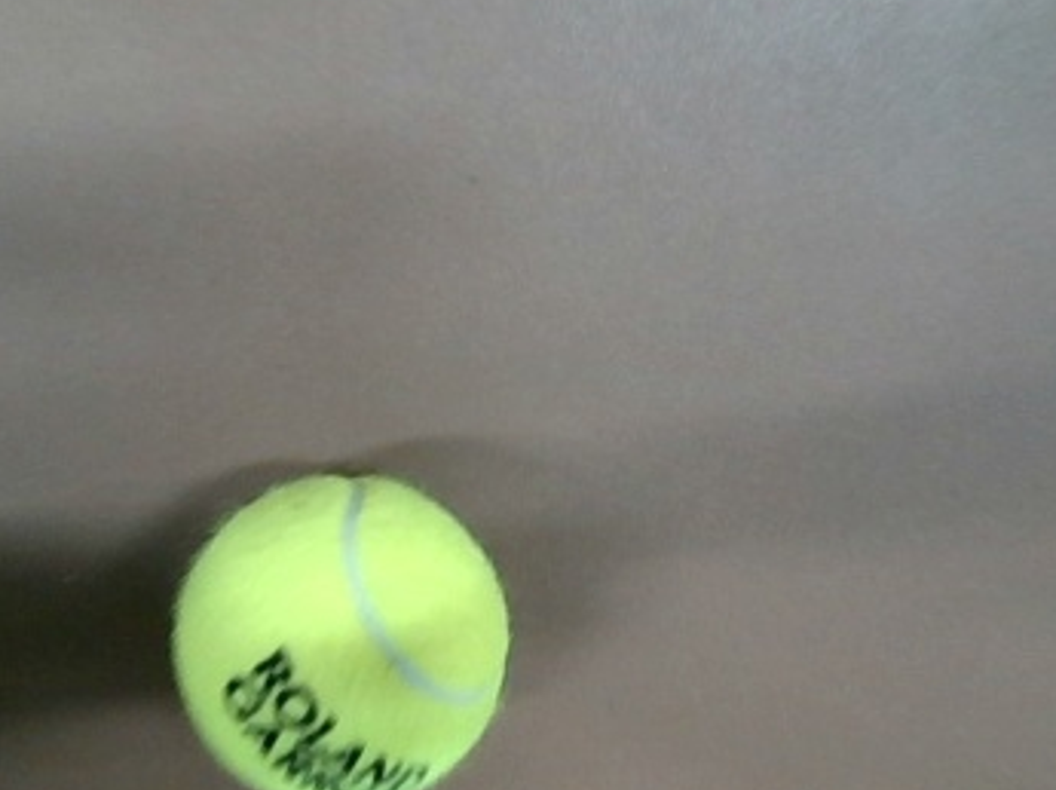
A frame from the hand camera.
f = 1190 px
Query: The tennis ball — how wide is it in reality? A rough figure will do.
Result: 7cm
Query: Can you tell how far the tennis ball is from the camera? A rough figure will do.
Result: 22cm
